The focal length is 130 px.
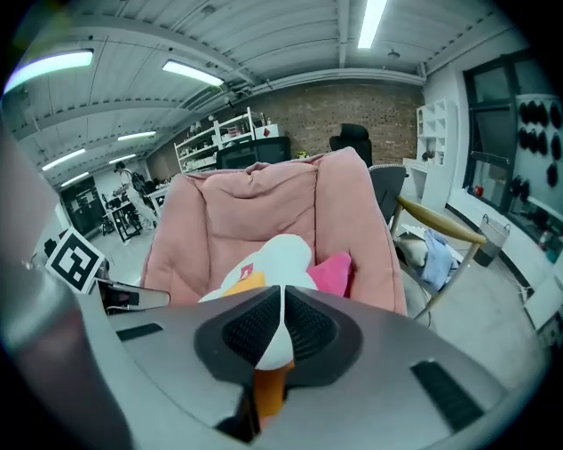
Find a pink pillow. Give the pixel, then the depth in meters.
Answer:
(332, 272), 0.232 meters

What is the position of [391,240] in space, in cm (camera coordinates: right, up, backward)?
(21.8, -3.1, -22.2)

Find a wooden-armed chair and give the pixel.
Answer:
(441,232)

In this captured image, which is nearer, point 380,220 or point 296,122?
point 380,220

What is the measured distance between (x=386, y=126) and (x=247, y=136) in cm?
302.3

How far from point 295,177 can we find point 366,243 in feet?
0.80

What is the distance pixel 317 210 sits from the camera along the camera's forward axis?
368mm

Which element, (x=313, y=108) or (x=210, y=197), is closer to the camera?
(x=210, y=197)

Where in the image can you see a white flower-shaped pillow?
(282, 254)

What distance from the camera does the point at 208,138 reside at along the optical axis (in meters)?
2.99

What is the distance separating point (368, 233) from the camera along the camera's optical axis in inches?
9.39

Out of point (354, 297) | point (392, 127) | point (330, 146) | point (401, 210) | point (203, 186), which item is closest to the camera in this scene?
point (354, 297)

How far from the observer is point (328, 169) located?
1.110ft

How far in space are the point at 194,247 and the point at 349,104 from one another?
3.51 metres

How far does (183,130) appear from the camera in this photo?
11.217 ft

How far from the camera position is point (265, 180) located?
361 millimetres

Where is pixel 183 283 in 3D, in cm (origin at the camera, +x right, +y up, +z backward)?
(-29.1, -17.5, -33.0)

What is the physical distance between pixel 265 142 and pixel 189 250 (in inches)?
27.24

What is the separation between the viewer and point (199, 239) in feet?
1.25

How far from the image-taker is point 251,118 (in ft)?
7.80
